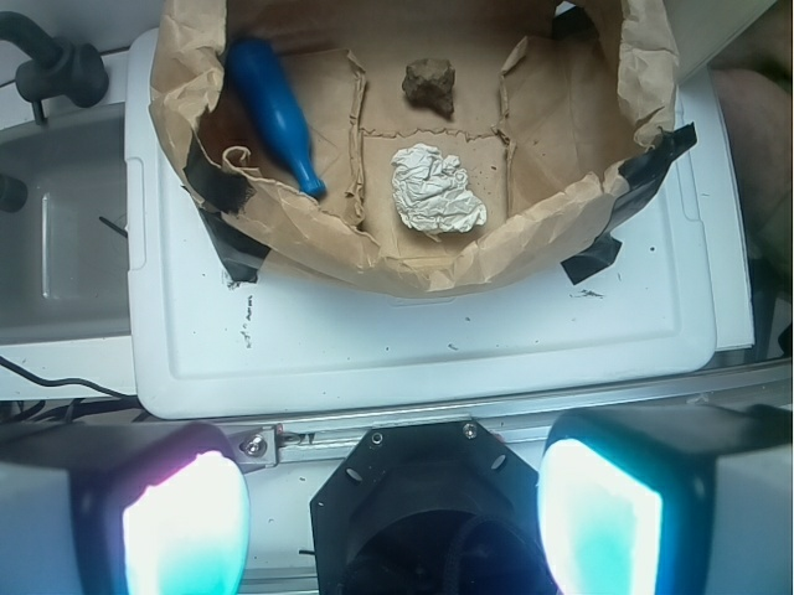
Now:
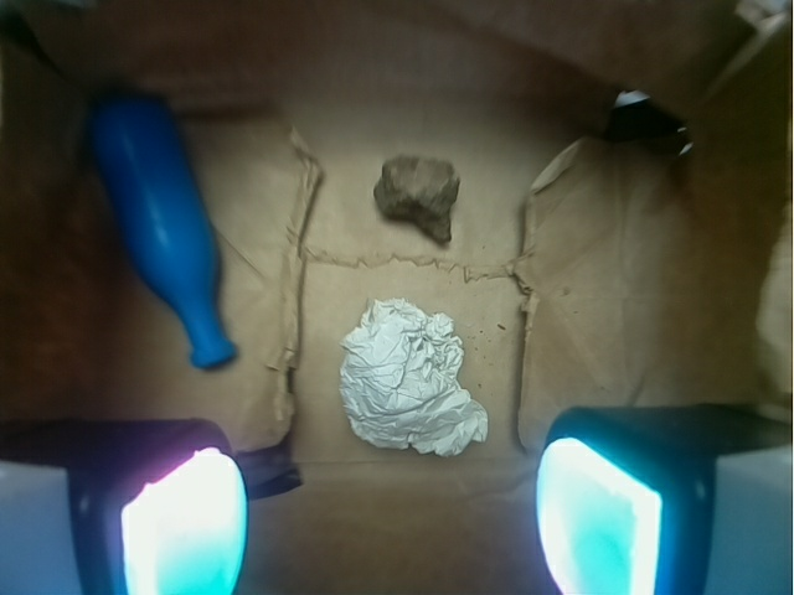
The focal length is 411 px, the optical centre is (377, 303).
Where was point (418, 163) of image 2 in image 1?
[428, 61]
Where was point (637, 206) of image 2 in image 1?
[576, 79]
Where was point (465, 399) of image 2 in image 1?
[470, 195]
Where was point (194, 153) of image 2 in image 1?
[287, 76]
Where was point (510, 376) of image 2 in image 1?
[502, 197]
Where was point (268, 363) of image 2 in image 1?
[347, 192]
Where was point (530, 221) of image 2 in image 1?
[503, 93]
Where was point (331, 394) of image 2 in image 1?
[386, 216]
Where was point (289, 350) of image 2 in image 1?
[359, 184]
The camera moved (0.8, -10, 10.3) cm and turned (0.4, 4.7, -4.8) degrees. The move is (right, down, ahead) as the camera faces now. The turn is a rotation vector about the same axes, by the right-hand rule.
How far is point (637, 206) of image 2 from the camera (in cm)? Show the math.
In image 1: (576, 79)
Lens distortion: too large to triangulate
Depth ≈ 18.9 cm
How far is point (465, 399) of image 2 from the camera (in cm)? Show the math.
In image 1: (470, 195)
Lens distortion: small
With the camera's turn undone = (470, 195) rotated by (-0.4, -4.7, 4.8) degrees = (443, 206)
Disparity in y = 206 - 399 = -193 px
Pixels from centre = 206 - 303 = -97 px
Depth = (focal length × move down - pixels from centre × move ahead) / disparity = (411 × (-10) - (-97) × 10.3) / (-193) = (-4110 - (-999.1)) / (-193) = -3110.9 / (-193) = 16.1 cm
